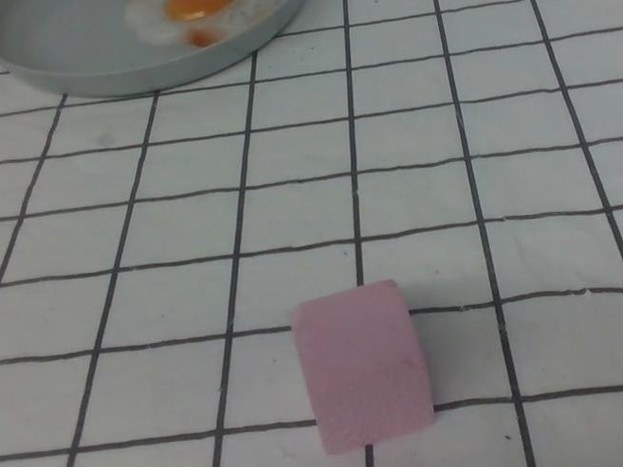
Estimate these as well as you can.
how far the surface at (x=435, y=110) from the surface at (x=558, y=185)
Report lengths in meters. 0.074
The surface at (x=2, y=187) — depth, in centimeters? 39.9
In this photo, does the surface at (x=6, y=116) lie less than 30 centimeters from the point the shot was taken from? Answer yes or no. No
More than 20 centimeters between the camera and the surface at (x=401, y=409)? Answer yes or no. Yes
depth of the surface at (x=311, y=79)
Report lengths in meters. 0.419
